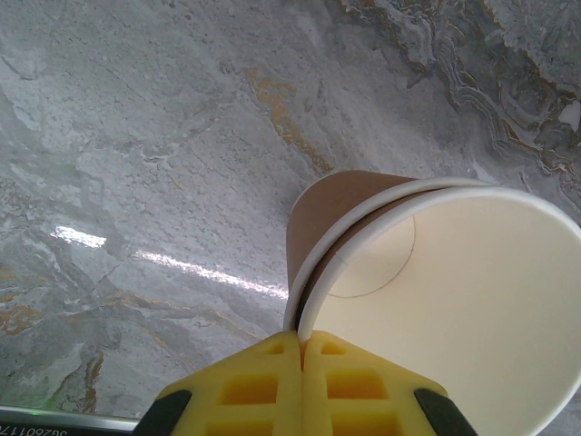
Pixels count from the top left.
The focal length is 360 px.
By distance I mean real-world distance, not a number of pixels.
The point at (7, 113) and the point at (142, 373) sit about 157 mm from each other.
The point at (7, 113) appears at a camera distance of 159 mm.
Of the pair the point at (119, 15) and the point at (259, 198), the one farther out is the point at (259, 198).
The actual distance between the point at (213, 197) and the point at (259, 198) is close to 25 mm.
